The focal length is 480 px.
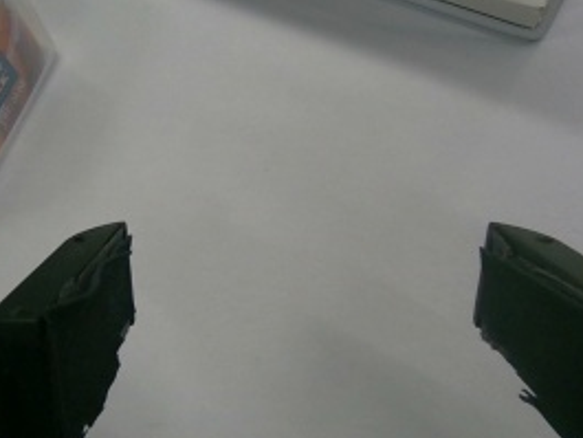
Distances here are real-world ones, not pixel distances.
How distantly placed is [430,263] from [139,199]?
11.3 centimetres

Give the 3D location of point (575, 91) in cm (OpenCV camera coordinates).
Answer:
(11.4, -5.1, 19.9)

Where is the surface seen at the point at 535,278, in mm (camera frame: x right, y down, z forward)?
(39, 9, 78)

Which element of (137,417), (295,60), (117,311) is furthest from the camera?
(295,60)

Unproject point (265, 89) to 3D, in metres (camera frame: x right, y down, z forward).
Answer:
(-0.012, -0.057, 0.209)

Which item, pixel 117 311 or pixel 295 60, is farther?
pixel 295 60

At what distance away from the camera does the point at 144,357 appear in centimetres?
16.0

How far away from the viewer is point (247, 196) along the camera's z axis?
0.611 feet

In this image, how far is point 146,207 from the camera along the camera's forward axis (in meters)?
0.186

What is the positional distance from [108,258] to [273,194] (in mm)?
108

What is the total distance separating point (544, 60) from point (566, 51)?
10 mm

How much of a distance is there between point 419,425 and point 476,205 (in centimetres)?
8.0

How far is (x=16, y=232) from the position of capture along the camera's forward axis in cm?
18.4

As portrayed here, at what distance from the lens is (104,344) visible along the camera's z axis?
0.079 meters

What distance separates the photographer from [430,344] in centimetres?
15.9

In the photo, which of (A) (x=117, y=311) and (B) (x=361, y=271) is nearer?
(A) (x=117, y=311)

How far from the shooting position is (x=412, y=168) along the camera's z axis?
18.8 cm

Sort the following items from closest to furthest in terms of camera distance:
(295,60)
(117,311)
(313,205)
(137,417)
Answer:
(117,311), (137,417), (313,205), (295,60)

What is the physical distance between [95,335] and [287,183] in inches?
4.74

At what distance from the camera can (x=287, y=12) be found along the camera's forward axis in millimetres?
229

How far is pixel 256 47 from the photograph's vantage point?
221 millimetres

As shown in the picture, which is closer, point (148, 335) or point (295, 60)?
point (148, 335)

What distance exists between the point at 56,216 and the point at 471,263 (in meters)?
0.159
